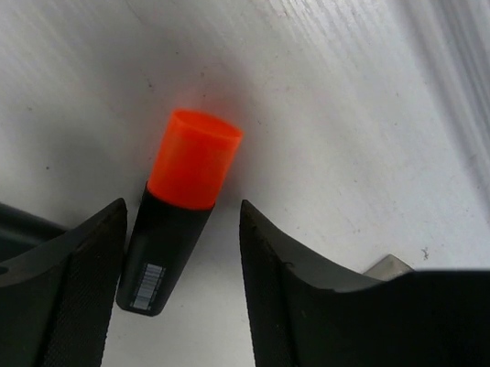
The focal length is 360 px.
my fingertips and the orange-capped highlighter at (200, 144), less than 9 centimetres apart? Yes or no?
Yes

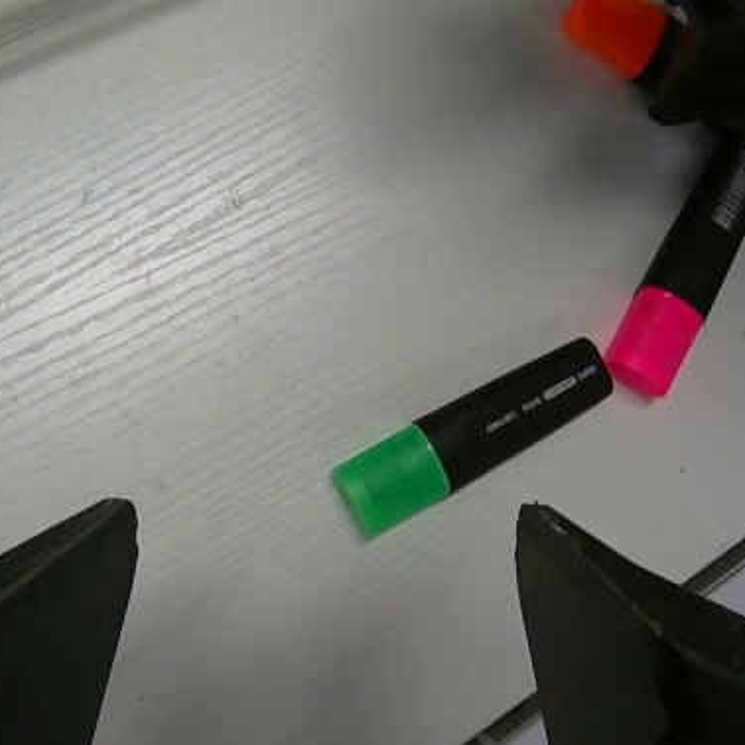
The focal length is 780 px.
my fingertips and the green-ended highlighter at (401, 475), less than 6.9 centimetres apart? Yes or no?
No

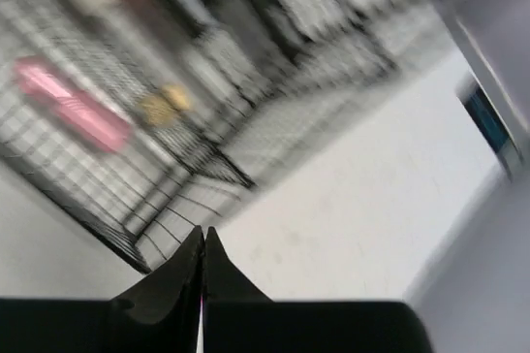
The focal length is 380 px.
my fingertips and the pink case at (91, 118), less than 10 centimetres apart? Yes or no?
No

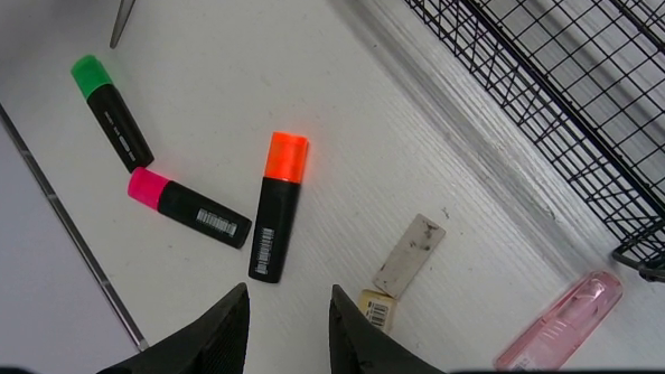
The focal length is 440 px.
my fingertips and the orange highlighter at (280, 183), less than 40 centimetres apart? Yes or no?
Yes

